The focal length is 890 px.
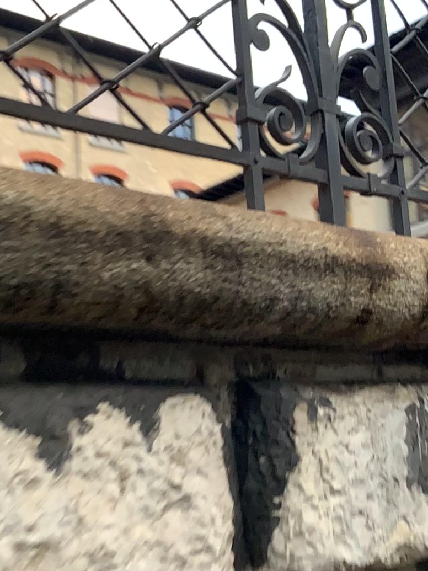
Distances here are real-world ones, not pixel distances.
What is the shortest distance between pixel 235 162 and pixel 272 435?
0.49 m

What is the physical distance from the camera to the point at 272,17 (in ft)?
5.71

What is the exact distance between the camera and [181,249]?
119 centimetres

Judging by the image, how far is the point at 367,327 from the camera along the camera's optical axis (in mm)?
1473

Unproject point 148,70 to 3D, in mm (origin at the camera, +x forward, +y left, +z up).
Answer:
(1509, 111, 362)

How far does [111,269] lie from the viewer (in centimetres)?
113

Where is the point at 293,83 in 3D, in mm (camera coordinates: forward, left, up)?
(1755, -156, 398)

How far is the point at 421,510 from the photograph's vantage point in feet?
5.07

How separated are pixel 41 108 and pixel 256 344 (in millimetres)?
496

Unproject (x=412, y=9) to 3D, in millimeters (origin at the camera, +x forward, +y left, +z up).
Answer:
(2049, -459, 637)

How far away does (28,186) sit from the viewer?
1074 millimetres

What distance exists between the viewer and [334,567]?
4.56ft

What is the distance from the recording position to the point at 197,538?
1247 millimetres

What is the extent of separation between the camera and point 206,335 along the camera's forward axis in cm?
133

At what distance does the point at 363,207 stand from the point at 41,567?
101 centimetres
